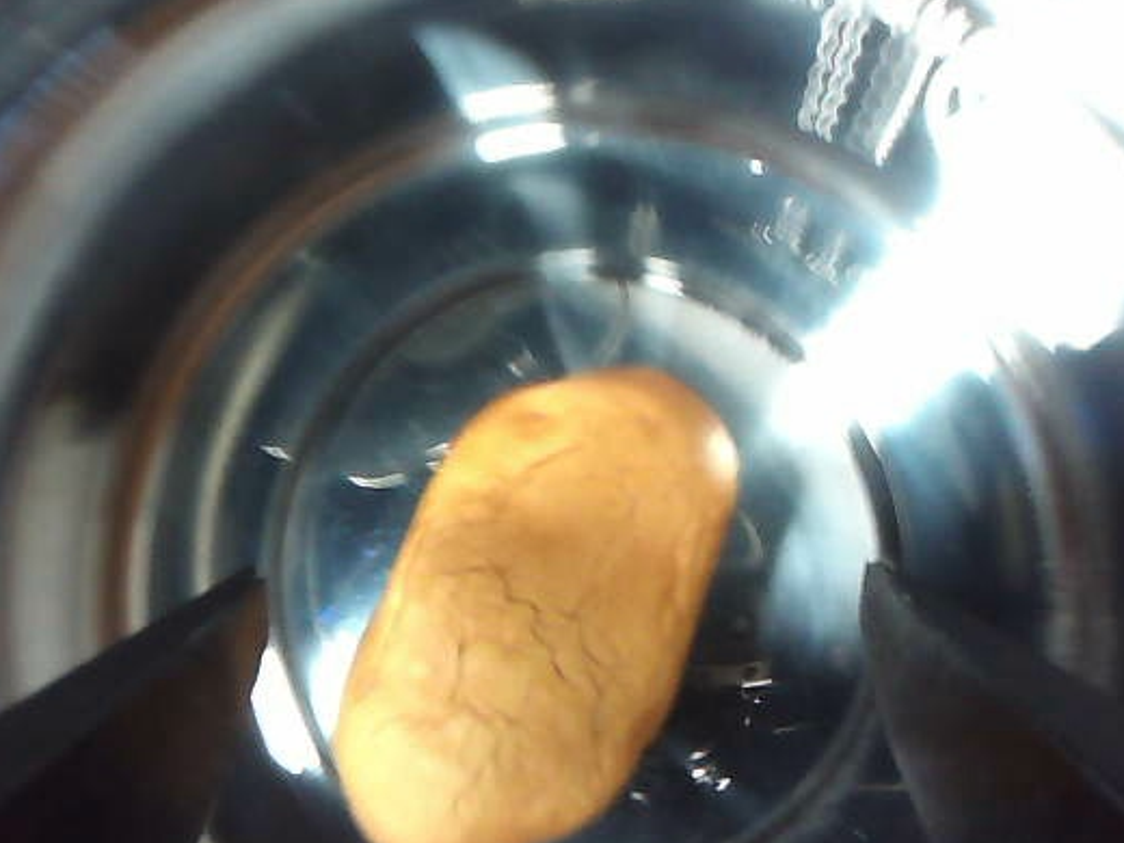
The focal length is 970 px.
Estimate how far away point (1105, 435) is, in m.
0.15
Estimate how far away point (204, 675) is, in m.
0.10
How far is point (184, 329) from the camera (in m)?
0.20
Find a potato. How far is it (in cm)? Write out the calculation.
Position in the image: (519, 658)
Edges: (395, 561), (678, 681)
Span in the image = sqrt((678 - 395)^2 + (681 - 561)^2) = 307 px
Actual span ≈ 4.7 cm
Depth = focal length * actual span / span in the image = 970 * 4.7 / 307 = 14.9 cm
